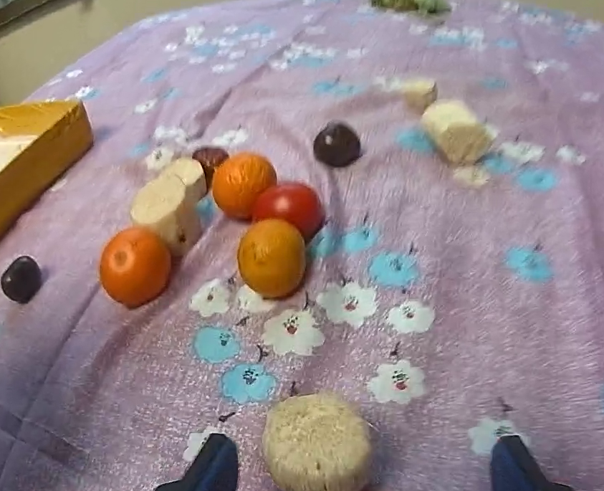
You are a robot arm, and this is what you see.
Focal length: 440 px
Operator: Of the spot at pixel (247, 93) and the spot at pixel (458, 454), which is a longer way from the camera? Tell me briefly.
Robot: Farther: the spot at pixel (247, 93)
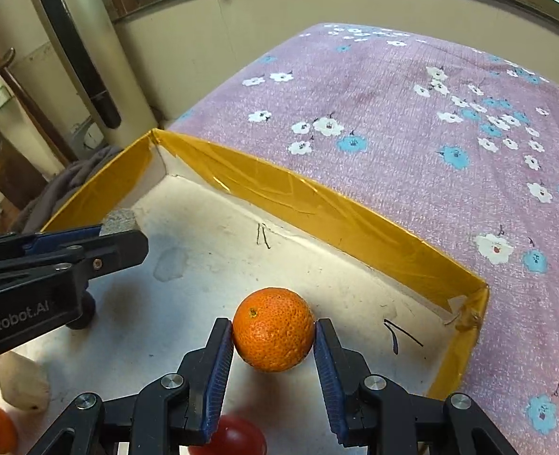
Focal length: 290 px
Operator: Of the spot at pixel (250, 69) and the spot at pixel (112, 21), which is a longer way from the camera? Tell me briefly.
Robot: Farther: the spot at pixel (112, 21)
